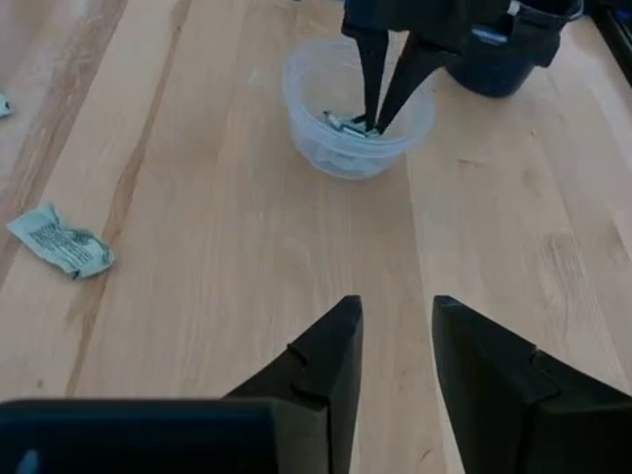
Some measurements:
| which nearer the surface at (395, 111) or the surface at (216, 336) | The surface at (216, 336). |
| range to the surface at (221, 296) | 24.7 cm. |
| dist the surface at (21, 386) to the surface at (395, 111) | 25.5 cm. |
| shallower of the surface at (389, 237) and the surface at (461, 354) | The surface at (461, 354). |
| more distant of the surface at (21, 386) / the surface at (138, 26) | The surface at (138, 26). |
